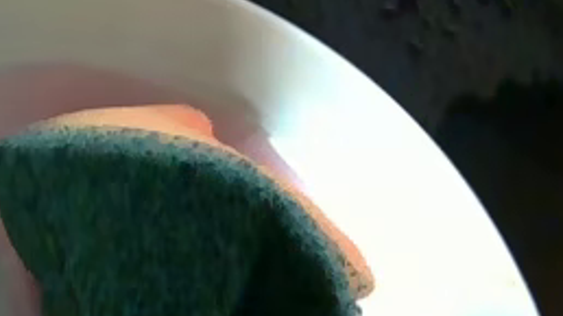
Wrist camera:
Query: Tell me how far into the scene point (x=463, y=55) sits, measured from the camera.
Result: Around 0.160 meters.
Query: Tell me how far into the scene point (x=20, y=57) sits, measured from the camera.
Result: Around 0.103 meters.
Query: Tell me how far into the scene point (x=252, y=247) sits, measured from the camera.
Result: Around 0.084 meters.
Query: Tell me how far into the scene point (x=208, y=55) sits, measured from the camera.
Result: Around 0.117 meters.
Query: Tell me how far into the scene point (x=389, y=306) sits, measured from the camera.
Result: Around 0.136 meters.
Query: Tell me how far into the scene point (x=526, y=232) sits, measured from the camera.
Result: Around 0.167 meters.
